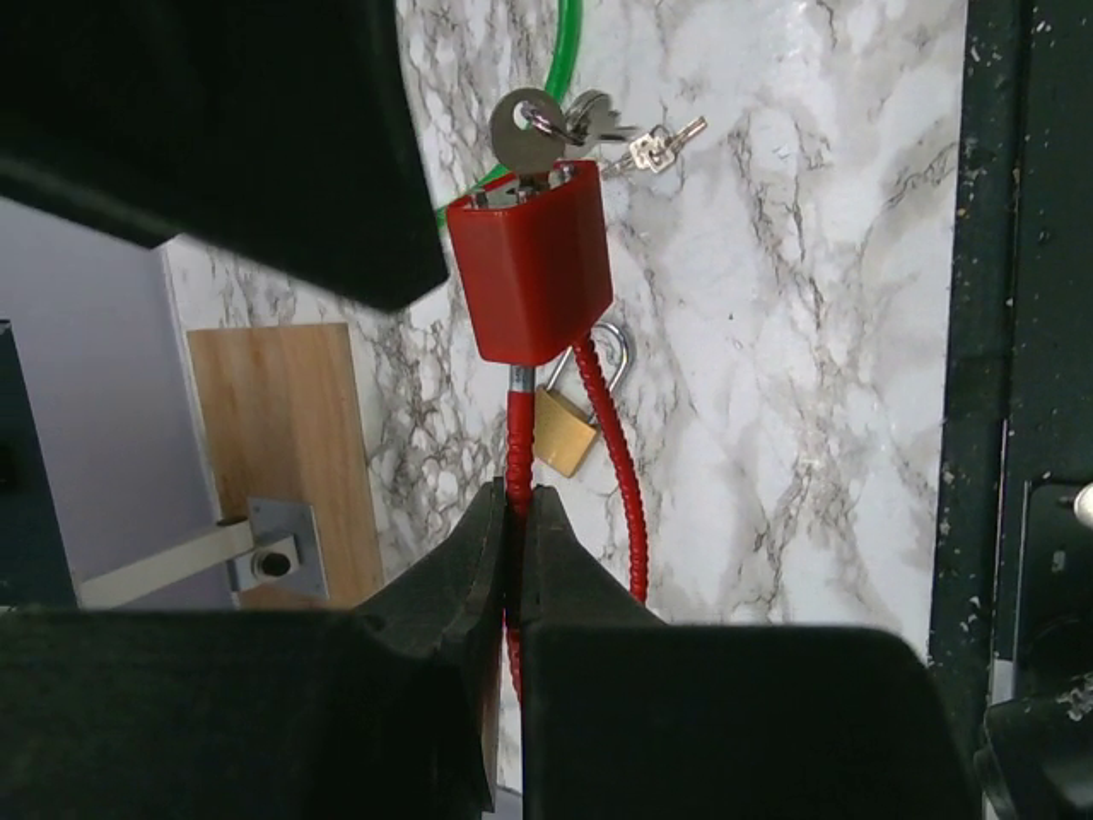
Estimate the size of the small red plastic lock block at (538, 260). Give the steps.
Real span ≈ 2.9 cm
Endpoints: (524, 203), (561, 352)
Span in the image = √((561 - 524)² + (352 - 203)²) = 154 px
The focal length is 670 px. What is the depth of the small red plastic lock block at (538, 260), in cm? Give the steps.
Depth = focal length × real span / span in the image = 670 × 2.9 / 154 = 12.6 cm
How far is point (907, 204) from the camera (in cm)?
35.6
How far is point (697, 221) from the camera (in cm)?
41.3
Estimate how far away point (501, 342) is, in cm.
12.5
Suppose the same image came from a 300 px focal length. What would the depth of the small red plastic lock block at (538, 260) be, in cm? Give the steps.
Depth = focal length × real span / span in the image = 300 × 2.9 / 154 = 5.6 cm
